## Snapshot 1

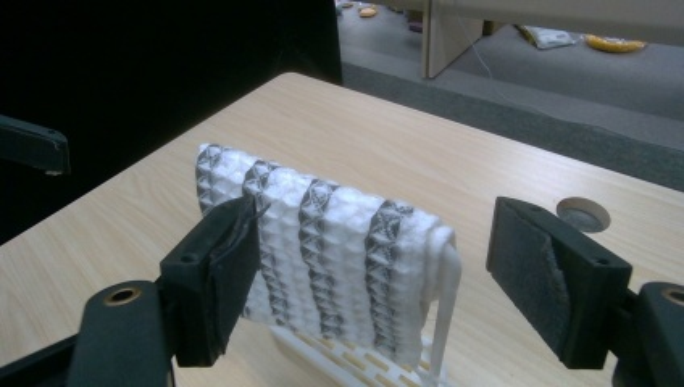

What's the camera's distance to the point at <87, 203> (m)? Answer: 0.479
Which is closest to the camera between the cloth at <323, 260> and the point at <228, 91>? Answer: cloth at <323, 260>
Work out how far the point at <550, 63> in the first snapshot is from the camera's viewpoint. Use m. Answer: 1.735
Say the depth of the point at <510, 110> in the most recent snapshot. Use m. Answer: 1.513
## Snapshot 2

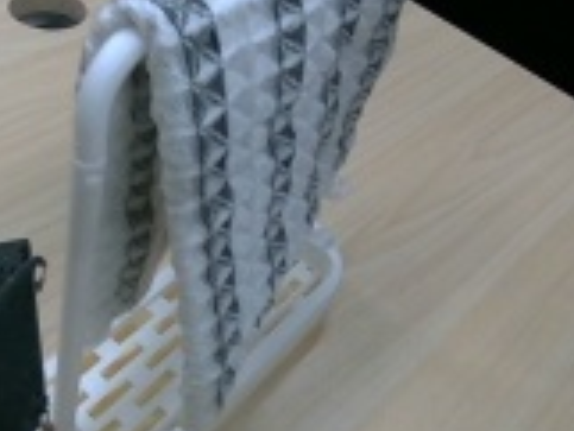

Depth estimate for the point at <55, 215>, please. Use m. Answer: 0.374
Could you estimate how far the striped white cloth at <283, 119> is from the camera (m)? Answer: 0.211
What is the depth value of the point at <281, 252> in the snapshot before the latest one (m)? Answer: 0.188
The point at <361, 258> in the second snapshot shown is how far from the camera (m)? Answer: 0.401
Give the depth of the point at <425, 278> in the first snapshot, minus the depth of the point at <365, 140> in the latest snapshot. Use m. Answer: -0.329
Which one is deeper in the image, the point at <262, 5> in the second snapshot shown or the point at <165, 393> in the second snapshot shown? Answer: point at <165, 393> in the second snapshot shown
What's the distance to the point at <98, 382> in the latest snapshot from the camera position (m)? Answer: 0.302
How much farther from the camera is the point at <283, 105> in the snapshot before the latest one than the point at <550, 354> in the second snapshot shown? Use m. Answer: 0.209
